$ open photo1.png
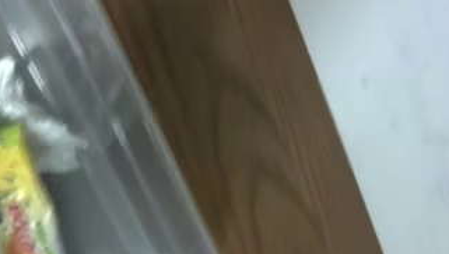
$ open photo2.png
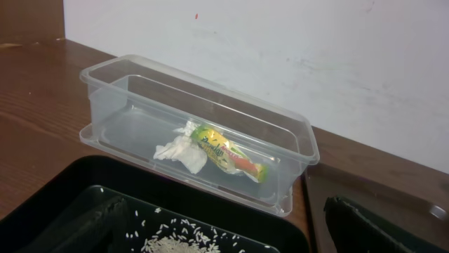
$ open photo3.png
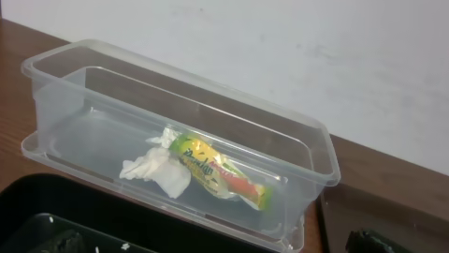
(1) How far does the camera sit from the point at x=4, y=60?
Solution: about 49.2 cm
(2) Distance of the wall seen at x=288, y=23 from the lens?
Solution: about 55.0 cm
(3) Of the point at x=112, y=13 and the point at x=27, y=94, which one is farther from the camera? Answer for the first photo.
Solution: the point at x=112, y=13
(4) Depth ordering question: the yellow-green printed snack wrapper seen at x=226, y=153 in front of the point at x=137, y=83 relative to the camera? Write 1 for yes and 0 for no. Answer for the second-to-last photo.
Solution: 1
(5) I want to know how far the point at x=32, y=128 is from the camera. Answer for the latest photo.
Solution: about 37.3 cm
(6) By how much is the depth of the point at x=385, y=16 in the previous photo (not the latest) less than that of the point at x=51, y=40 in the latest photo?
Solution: 12.8 cm
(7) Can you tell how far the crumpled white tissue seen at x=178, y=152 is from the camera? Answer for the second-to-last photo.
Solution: about 32.2 cm
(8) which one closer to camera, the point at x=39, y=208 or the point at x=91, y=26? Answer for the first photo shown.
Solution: the point at x=39, y=208
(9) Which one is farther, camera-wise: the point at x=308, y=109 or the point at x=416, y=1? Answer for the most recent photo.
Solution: the point at x=308, y=109
